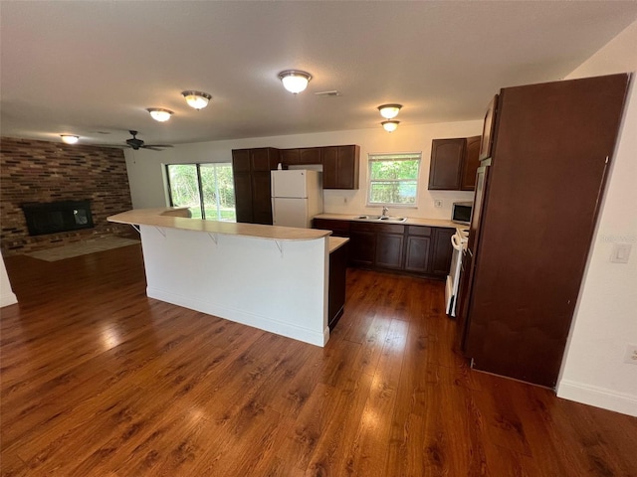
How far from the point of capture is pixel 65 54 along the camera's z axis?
1819 mm

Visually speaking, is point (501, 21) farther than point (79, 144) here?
No

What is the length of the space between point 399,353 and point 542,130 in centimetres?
197

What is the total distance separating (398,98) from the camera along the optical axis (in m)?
2.87

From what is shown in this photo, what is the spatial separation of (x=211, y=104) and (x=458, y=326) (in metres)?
3.52

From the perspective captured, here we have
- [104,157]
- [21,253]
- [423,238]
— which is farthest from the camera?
[104,157]

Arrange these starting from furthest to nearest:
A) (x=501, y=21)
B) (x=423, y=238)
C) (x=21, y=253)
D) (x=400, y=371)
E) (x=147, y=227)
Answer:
(x=21, y=253)
(x=423, y=238)
(x=147, y=227)
(x=400, y=371)
(x=501, y=21)

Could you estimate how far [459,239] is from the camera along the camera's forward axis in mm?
2842

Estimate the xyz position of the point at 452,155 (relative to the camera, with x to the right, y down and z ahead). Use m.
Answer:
(2.02, -1.26, 3.95)

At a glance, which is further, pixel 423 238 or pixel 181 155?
pixel 181 155

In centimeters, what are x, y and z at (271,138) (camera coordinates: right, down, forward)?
(-96, -203, 531)

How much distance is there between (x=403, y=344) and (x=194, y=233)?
247 centimetres

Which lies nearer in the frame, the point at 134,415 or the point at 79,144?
the point at 134,415

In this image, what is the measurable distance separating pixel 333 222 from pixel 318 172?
1.03m

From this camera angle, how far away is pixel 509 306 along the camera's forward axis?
1924mm

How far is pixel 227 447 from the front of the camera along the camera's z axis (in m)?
1.51

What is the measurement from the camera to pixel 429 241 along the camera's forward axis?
13.0ft

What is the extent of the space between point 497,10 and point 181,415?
3.01 meters

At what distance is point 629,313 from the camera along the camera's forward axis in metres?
1.63

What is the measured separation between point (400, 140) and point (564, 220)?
3148 mm

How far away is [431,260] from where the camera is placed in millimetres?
3973

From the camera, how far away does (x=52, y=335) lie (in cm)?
257

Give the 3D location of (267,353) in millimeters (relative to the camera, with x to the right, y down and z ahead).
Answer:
(-459, 1029, 2338)
